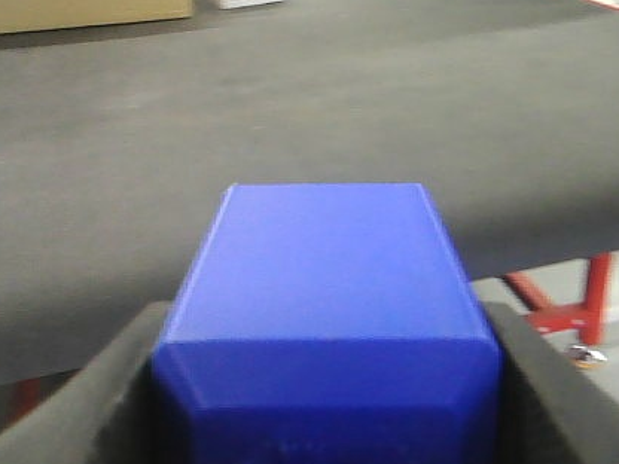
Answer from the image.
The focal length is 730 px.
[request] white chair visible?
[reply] No.
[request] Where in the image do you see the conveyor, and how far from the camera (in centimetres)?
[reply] (322, 97), 98.2 centimetres
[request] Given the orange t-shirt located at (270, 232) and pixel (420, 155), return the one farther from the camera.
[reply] I can't find the orange t-shirt in this picture.
